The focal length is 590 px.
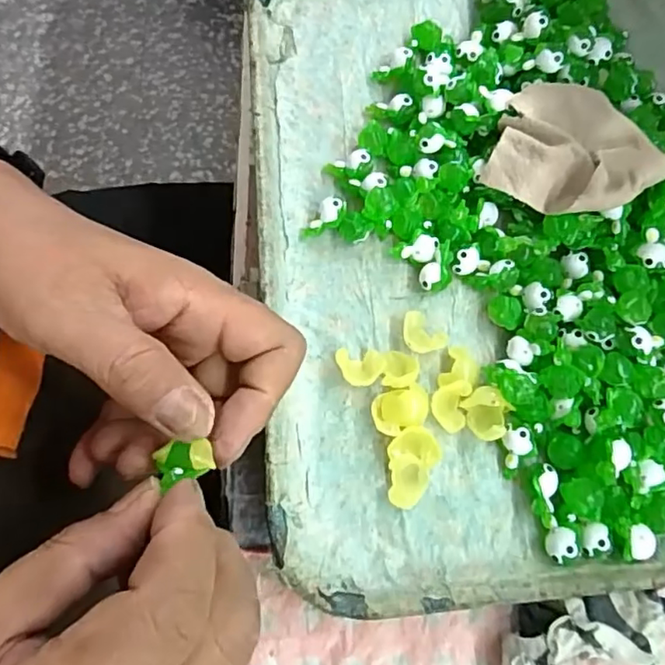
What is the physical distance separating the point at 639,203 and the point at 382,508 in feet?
0.632

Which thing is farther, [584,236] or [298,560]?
[584,236]

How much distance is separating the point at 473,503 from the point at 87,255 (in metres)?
0.196

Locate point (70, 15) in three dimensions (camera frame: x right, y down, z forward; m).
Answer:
(-0.552, -0.669, 1.214)

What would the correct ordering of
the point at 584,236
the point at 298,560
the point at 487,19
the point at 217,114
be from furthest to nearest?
1. the point at 217,114
2. the point at 487,19
3. the point at 584,236
4. the point at 298,560

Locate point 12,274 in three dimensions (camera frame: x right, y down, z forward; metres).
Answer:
(-0.106, -0.020, 0.200)

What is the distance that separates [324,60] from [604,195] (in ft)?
0.559

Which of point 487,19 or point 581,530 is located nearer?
point 581,530

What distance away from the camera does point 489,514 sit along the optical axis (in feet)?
0.905

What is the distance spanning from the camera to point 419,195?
0.295 metres

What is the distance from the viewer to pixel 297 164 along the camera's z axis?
31.0cm

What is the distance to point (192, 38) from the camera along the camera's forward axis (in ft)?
3.948

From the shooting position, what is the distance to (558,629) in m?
0.249

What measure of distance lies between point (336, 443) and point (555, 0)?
10.51 inches

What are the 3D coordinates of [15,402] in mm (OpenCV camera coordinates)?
(-146, 31, 282)

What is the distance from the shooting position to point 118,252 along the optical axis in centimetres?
21.4

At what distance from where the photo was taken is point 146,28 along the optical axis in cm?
121.0

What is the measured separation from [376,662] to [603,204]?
22.7 cm

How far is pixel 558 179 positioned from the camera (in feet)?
0.899

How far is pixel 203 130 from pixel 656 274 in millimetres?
1027

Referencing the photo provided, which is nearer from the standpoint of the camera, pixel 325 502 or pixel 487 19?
pixel 325 502

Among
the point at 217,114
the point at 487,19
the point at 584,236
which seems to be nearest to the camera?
the point at 584,236

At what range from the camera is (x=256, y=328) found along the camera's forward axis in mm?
227
